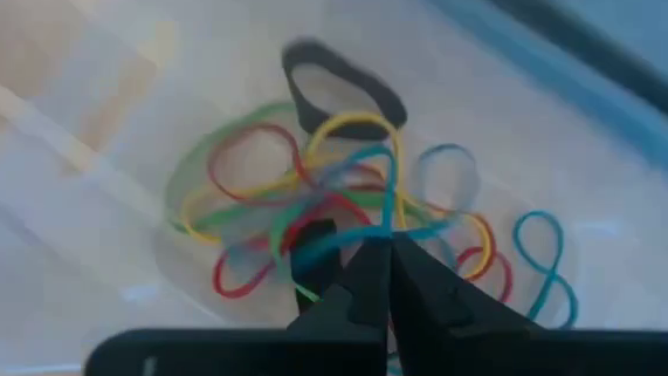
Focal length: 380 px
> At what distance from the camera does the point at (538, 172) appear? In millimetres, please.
Its depth is about 172 millimetres.
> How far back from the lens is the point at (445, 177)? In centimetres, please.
It's about 17.1 centimetres away.
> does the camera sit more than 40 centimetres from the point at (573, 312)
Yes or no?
no
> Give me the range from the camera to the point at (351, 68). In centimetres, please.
17.5 centimetres from the camera.
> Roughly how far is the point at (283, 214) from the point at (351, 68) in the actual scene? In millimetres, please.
My estimate is 73 millimetres.
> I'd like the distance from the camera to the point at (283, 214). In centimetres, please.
About 16.7 centimetres.
